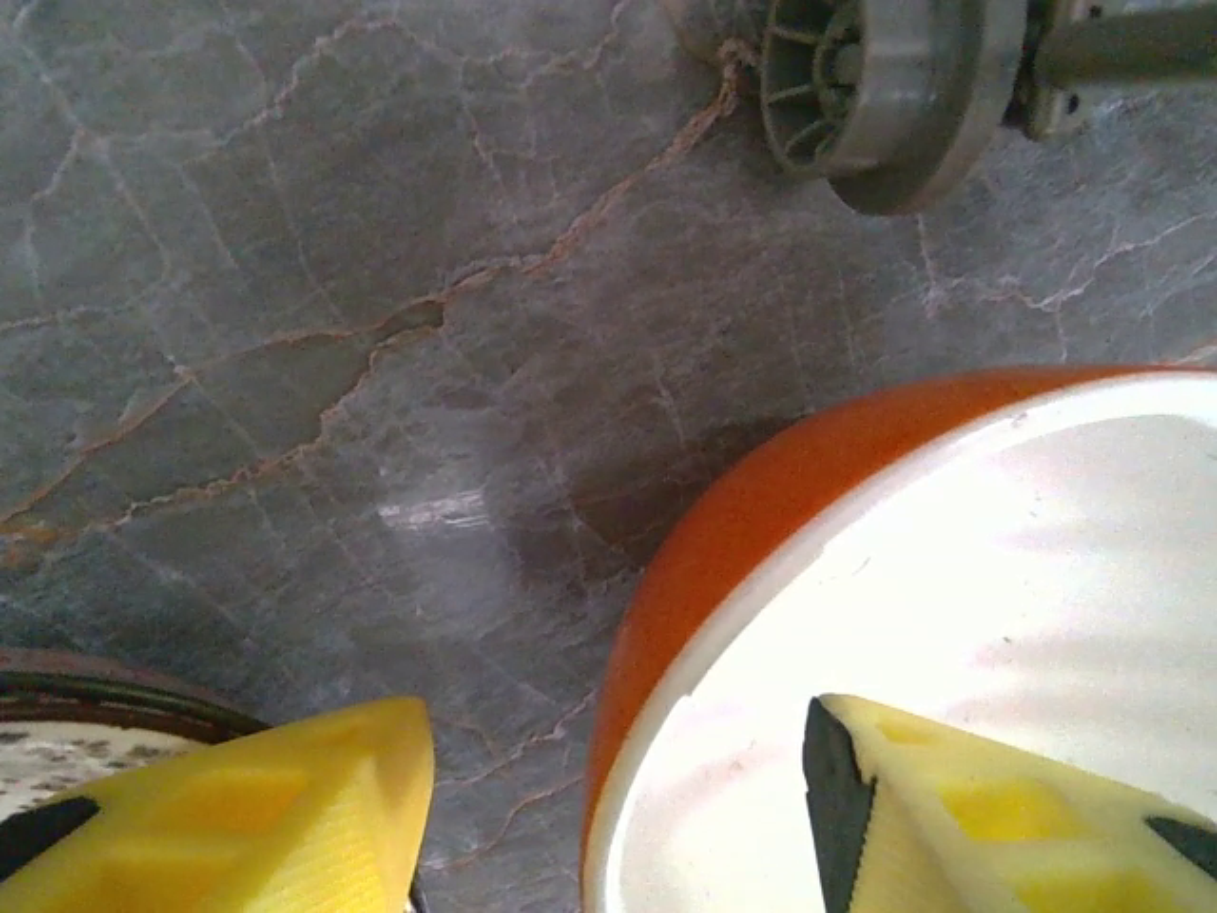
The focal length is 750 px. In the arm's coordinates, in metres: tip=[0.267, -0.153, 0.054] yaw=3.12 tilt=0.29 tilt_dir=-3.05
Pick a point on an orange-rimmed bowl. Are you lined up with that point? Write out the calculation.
Orange-rimmed bowl: at (965, 550)
Where the gripper would land: (608, 735)
Offset right in the picture ≈ 0.078 m
Offset up in the picture ≈ -0.004 m
Picture right, in the arm's axes = (cos(yaw), sin(yaw)) = (cos(3.12), sin(3.12)) = (-1.000, 0.022)
Picture up, in the arm's axes = (-sin(yaw), cos(yaw)) = (-0.022, -1.000)
Move = offset right · picture right + offset up · picture up = 0.078 · (-1.000, 0.022) + (-0.004) · (-0.022, -1.000) = (-0.078, 0.006) m
Goal = tip + move = (0.267, -0.153) + (-0.078, 0.006) = (0.189, -0.147) m
Distance to move = √((-0.078)² + 0.006²) = 0.078 m
Lined up (within 0.02 m)? 0.078 ≥ 0.02, so no
